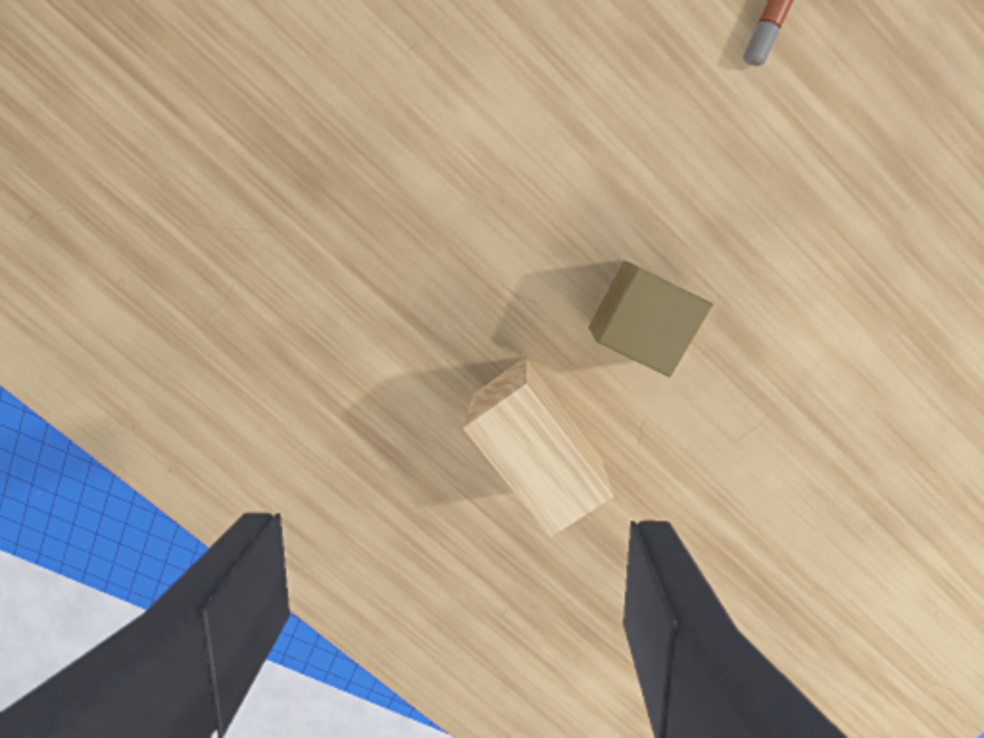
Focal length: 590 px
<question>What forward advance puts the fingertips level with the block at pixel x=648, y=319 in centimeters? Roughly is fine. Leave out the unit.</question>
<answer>11</answer>
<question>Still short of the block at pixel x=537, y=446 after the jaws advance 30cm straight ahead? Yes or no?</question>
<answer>no</answer>
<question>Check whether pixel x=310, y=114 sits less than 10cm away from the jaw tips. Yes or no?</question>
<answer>no</answer>
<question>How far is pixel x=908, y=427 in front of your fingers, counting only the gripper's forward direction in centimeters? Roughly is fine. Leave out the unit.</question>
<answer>14</answer>
